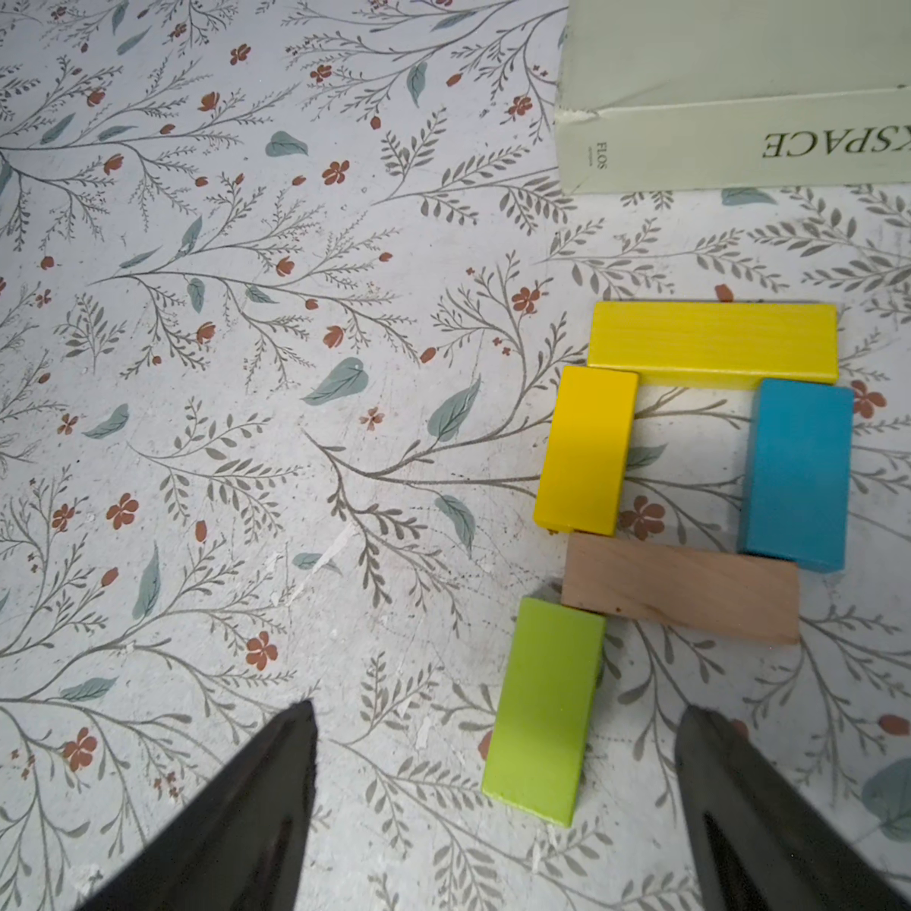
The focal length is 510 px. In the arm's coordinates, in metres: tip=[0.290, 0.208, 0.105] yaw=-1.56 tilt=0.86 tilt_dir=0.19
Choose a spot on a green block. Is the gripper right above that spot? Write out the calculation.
Green block: at (546, 710)
Spot straight below the gripper: (555, 708)
Gap right in the picture ≈ -0.003 m
Gap up in the picture ≈ 0.000 m
Picture right, in the arm's axes = (cos(yaw), sin(yaw)) = (cos(-1.56), sin(-1.56)) = (0.011, -1.000)
Picture up, in the arm's axes = (-sin(yaw), cos(yaw)) = (1.000, 0.011)
Move = gap right · picture right + gap up · picture up = -0.003 · (0.011, -1.000) + 0.000 · (1.000, 0.011) = (0.000, 0.003) m
New position = tip + move = (0.290, 0.208) + (0.000, 0.003) = (0.290, 0.211) m
Distance to move = √(0.000² + 0.003²) = 0.003 m
Lined up (within 0.02 m)? 0.003 < 0.02, so yes
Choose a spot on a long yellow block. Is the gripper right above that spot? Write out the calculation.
Long yellow block: at (711, 342)
Spot straight below the gripper: (555, 708)
Gap right in the picture ≈ 0.064 m
Gap up in the picture ≈ 0.121 m
Picture right, in the arm's axes = (cos(yaw), sin(yaw)) = (cos(-1.56), sin(-1.56)) = (0.011, -1.000)
Picture up, in the arm's axes = (-sin(yaw), cos(yaw)) = (1.000, 0.011)
Move = gap right · picture right + gap up · picture up = 0.064 · (0.011, -1.000) + 0.121 · (1.000, 0.011) = (0.122, -0.063) m
New position = tip + move = (0.290, 0.208) + (0.122, -0.063) = (0.412, 0.145) m
Distance to move = √(0.122² + (-0.063)²) = 0.137 m
Lined up (within 0.02 m)? 0.137 ≥ 0.02, so no
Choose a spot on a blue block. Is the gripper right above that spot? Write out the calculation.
Blue block: at (796, 473)
Spot straight below the gripper: (555, 708)
Gap right in the picture ≈ 0.086 m
Gap up in the picture ≈ 0.071 m
Picture right, in the arm's axes = (cos(yaw), sin(yaw)) = (cos(-1.56), sin(-1.56)) = (0.011, -1.000)
Picture up, in the arm's axes = (-sin(yaw), cos(yaw)) = (1.000, 0.011)
Move = gap right · picture right + gap up · picture up = 0.086 · (0.011, -1.000) + 0.071 · (1.000, 0.011) = (0.072, -0.085) m
New position = tip + move = (0.290, 0.208) + (0.072, -0.085) = (0.362, 0.123) m
Distance to move = √(0.072² + (-0.085)²) = 0.111 m
Lined up (within 0.02 m)? 0.111 ≥ 0.02, so no
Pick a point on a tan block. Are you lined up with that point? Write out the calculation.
Tan block: at (679, 587)
Spot straight below the gripper: (555, 708)
Gap right in the picture ≈ 0.043 m
Gap up in the picture ≈ 0.037 m
Picture right, in the arm's axes = (cos(yaw), sin(yaw)) = (cos(-1.56), sin(-1.56)) = (0.011, -1.000)
Picture up, in the arm's axes = (-sin(yaw), cos(yaw)) = (1.000, 0.011)
Move = gap right · picture right + gap up · picture up = 0.043 · (0.011, -1.000) + 0.037 · (1.000, 0.011) = (0.037, -0.043) m
New position = tip + move = (0.290, 0.208) + (0.037, -0.043) = (0.327, 0.165) m
Distance to move = √(0.037² + (-0.043)²) = 0.057 m
Lined up (within 0.02 m)? 0.057 ≥ 0.02, so no
